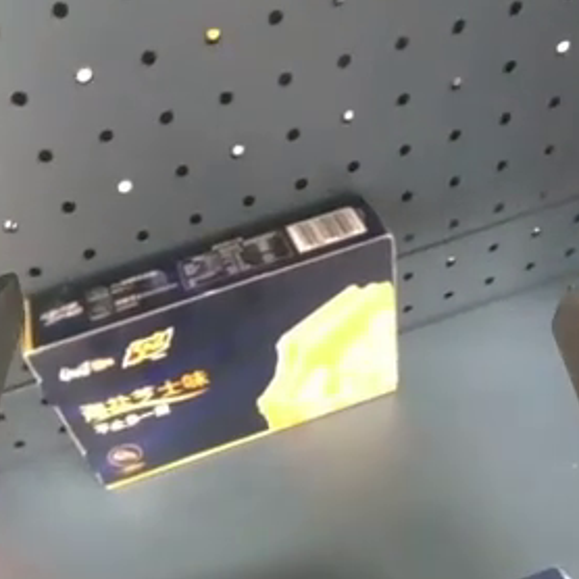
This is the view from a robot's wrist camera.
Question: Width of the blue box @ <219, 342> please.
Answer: The width across the blue box @ <219, 342> works out to 4.2 inches.

